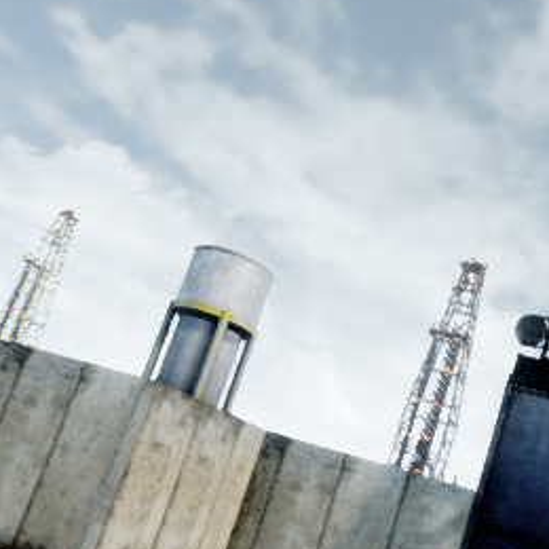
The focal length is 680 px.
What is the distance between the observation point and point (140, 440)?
31.9 ft

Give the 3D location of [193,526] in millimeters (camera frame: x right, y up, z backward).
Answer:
(-1326, -4253, -10993)

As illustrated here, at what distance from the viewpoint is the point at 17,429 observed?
10769 millimetres

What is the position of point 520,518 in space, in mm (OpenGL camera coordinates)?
(3870, -3869, -9785)

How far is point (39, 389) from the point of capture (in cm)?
1092

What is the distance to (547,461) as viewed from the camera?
32.7 ft

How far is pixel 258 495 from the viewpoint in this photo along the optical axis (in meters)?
12.0

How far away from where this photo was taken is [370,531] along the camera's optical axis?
425 inches

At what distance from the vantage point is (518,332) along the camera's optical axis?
37.3 feet

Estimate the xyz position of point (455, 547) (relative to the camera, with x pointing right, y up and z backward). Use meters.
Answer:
(2.89, -4.43, -10.05)

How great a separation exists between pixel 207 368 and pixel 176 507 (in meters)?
21.4

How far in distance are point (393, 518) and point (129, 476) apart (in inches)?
171

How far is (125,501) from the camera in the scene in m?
9.60

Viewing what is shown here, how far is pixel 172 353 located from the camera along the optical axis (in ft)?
109

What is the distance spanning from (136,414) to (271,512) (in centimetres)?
353

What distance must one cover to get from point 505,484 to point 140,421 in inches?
226
